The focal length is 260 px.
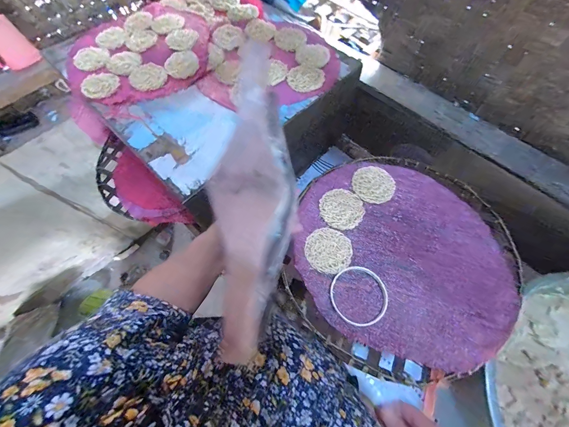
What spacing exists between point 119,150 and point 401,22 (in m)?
0.892

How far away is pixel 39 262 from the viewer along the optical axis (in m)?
1.124

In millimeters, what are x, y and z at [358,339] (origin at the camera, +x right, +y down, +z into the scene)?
(110, 186, 387)

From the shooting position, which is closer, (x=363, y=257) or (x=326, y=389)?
(x=326, y=389)

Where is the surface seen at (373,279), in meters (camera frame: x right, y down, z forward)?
(0.146, 0.107, 0.427)

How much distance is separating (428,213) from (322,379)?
34.6 cm

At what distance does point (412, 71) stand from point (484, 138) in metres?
0.279

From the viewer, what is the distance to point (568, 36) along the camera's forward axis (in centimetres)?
50.4

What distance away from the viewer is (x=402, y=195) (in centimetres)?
50.1

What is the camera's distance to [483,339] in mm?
381

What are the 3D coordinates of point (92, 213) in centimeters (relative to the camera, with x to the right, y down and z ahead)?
(-86.5, -0.3, 117.2)

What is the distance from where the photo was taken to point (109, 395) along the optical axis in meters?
0.190

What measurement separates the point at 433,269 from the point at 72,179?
3.976ft

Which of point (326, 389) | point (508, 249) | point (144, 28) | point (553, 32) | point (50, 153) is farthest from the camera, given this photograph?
point (50, 153)

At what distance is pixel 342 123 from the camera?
0.736m

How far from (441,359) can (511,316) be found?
0.130 m

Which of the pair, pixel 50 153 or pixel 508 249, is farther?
pixel 50 153

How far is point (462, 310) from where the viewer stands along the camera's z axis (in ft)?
1.327

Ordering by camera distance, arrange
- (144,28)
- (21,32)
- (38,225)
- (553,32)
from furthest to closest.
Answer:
(38,225) > (21,32) > (144,28) > (553,32)

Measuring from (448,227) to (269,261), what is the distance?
373mm

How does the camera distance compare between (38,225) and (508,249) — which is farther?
(38,225)

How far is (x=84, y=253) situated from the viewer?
1.268 m

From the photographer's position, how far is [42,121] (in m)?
0.841
